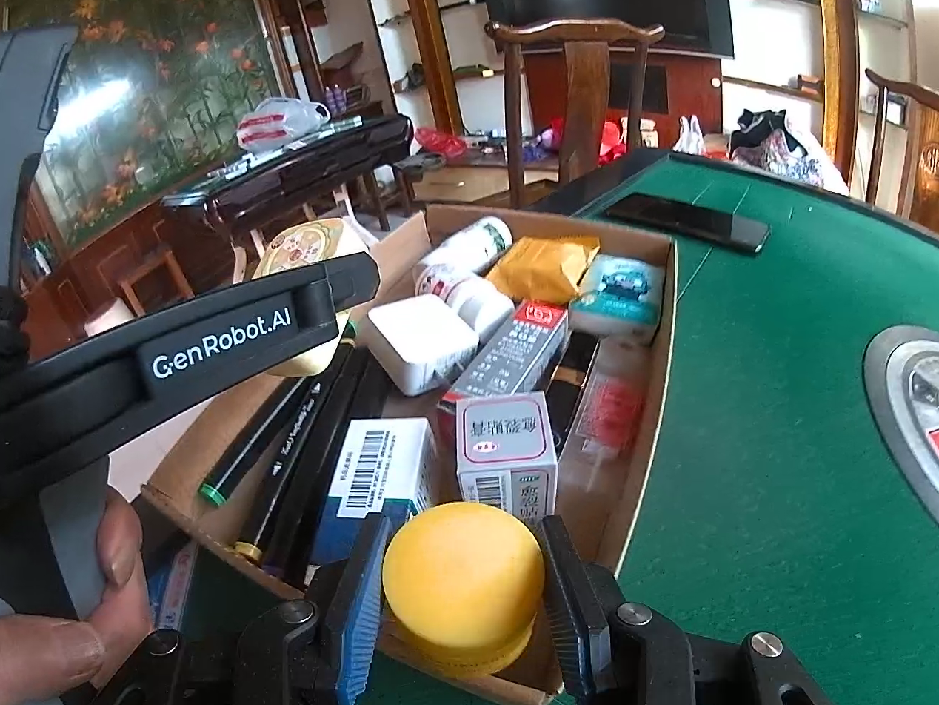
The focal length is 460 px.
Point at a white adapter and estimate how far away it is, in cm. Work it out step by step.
Position in the image: (421, 342)
Edges: (385, 370), (450, 309)
Apparent span = √((450 − 385)² + (370 − 309)²) = 89 px
Actual span ≈ 4.8 cm
Distance from the camera = focal length × actual span ÷ apparent span = 460 × 4.8 ÷ 89 = 24.8 cm
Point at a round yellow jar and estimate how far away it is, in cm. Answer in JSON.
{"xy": [464, 587], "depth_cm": 9.8}
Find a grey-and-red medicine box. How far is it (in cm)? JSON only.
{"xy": [506, 454], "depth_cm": 15.3}
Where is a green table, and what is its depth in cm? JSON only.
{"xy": [764, 454], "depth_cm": 19.0}
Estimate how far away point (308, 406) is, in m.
0.232
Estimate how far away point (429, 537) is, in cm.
10.6
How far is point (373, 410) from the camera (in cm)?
22.8
